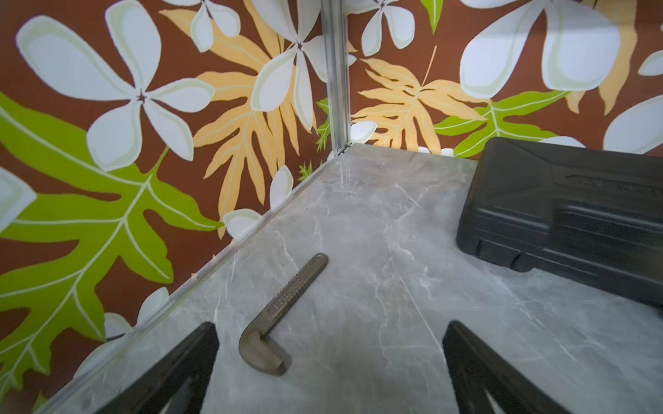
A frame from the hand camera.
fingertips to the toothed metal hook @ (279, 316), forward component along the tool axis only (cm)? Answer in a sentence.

The axial distance from the jaws to the toothed metal hook @ (279, 316) is 9.1 centimeters.

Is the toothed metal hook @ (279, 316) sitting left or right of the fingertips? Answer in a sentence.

Horizontally, the toothed metal hook @ (279, 316) is offset from the gripper to the left.

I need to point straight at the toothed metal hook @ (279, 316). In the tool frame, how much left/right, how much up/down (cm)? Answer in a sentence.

The sideways and vertical offset from the gripper's axis to the toothed metal hook @ (279, 316) is 4.8 centimeters to the left and 10.1 centimeters down.

